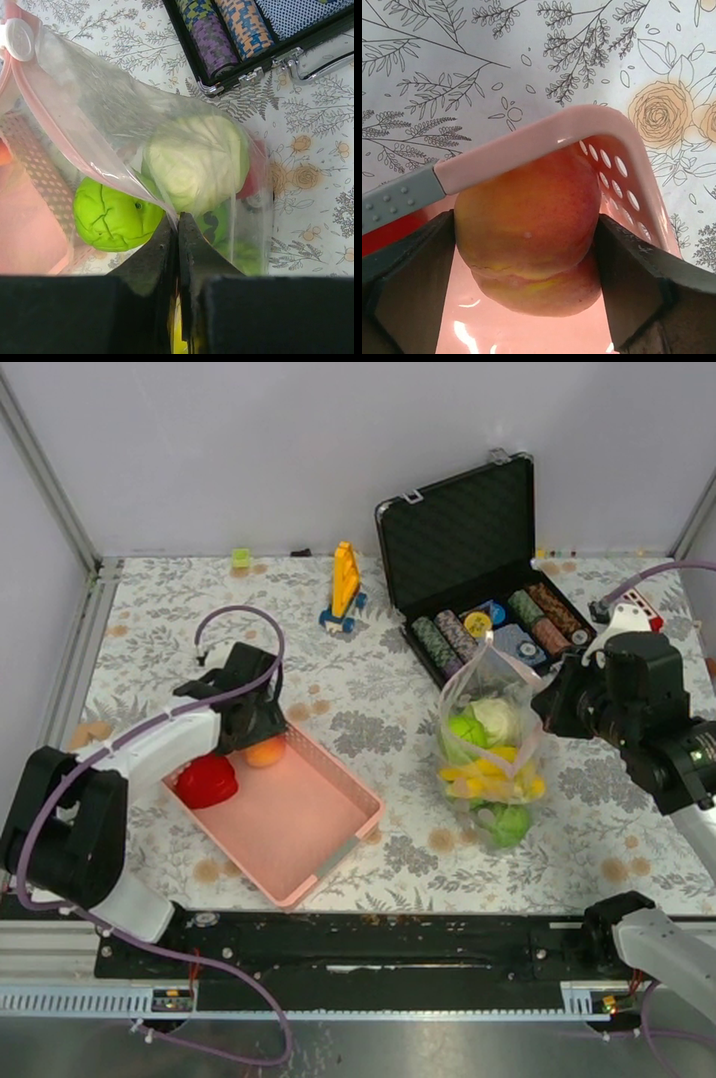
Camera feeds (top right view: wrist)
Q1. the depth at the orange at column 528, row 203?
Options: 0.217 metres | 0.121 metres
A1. 0.121 metres

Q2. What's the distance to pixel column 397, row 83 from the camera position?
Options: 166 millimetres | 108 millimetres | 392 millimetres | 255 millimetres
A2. 166 millimetres

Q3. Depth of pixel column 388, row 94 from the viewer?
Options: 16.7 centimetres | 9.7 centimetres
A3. 16.7 centimetres

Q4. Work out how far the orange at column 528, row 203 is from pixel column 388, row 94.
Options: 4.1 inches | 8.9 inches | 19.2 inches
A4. 4.1 inches

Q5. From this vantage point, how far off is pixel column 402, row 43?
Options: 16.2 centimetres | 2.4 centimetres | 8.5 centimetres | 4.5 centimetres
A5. 16.2 centimetres

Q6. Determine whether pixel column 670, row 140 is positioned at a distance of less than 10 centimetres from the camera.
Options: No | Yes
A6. No

